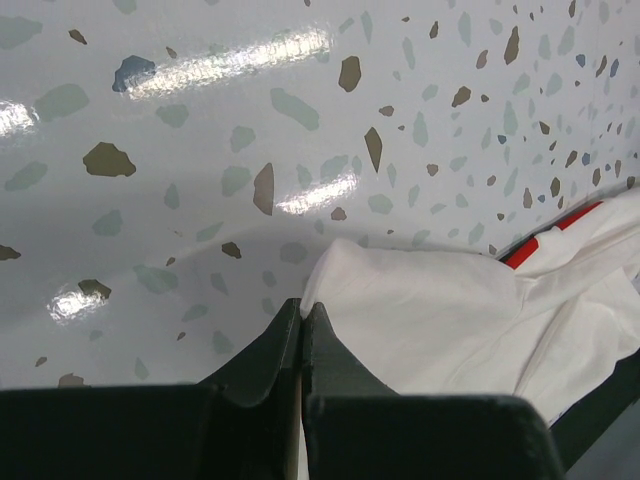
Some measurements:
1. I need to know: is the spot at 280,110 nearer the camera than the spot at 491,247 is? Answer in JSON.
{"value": true}
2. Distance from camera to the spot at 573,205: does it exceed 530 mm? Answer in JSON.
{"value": false}
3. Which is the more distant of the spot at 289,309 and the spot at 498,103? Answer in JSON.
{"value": "spot at 498,103"}
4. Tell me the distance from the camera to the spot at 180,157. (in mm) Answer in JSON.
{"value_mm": 181}
